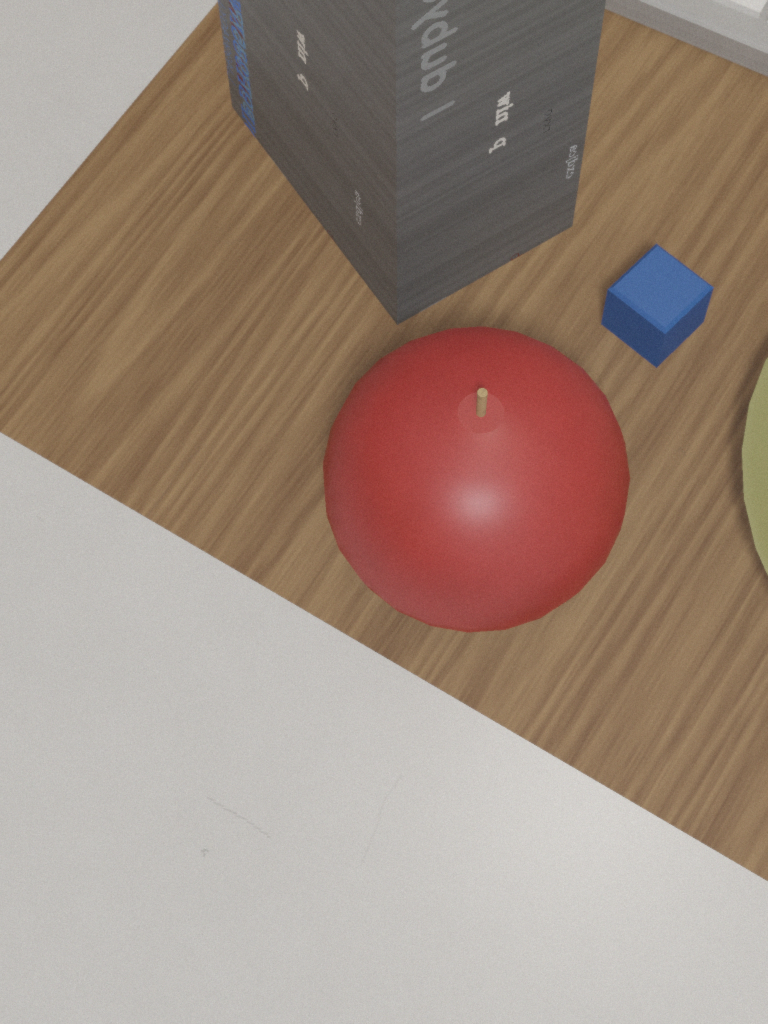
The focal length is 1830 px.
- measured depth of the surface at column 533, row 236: 0.551 m.
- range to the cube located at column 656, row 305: 0.524 m.
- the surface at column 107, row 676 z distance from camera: 0.501 m.
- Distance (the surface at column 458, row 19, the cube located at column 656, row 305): 0.121 m.
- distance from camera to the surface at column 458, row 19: 0.437 m.
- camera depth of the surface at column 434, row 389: 0.455 m.
